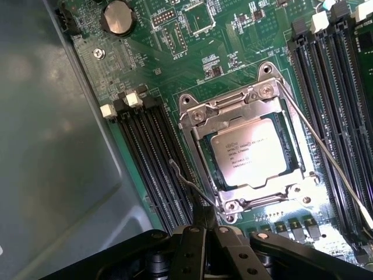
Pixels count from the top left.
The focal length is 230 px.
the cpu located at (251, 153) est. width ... 4.3cm
